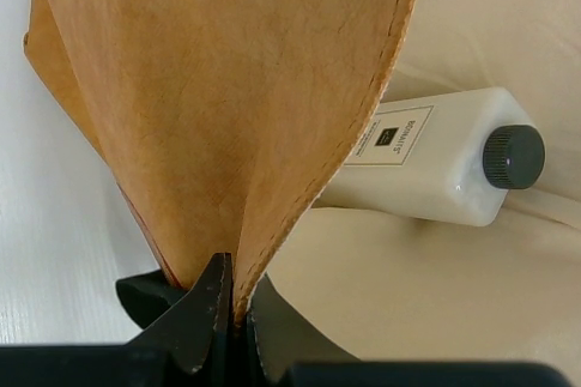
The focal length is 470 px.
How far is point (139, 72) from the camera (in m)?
0.16
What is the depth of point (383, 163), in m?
0.30
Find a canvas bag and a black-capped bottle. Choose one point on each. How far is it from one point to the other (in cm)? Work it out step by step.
Canvas bag: at (238, 73), depth: about 13.1 cm
Black-capped bottle: at (442, 163), depth: about 26.0 cm
Difference in the image plane: about 11.6 cm
Depth difference = 26.0 - 13.1 = 12.9 cm
Total distance = sqrt(difference in the image plane^2 + depth difference^2) = sqrt(11.6^2 + 12.9^2) = 17.3 cm
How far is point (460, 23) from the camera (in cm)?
30.0
